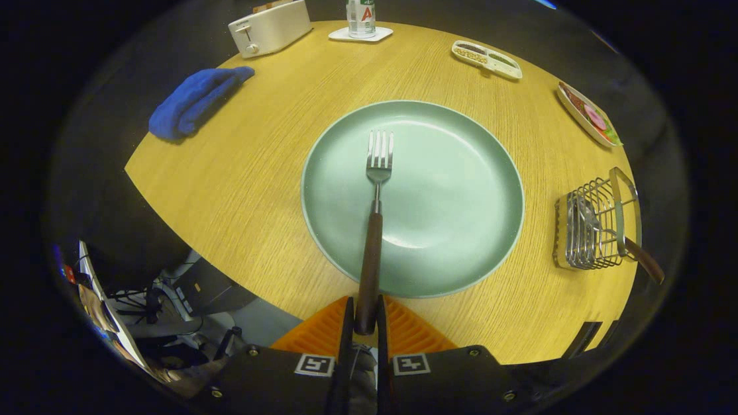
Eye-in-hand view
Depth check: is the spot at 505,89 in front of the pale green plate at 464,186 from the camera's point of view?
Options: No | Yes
No
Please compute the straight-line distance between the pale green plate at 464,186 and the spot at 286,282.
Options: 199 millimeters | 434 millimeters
199 millimeters
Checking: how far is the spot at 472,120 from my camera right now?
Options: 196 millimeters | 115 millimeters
196 millimeters
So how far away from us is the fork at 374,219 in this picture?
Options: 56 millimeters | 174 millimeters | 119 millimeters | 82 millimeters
174 millimeters
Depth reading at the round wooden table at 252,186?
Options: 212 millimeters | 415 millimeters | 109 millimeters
212 millimeters
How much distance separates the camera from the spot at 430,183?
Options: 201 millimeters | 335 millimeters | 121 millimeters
201 millimeters
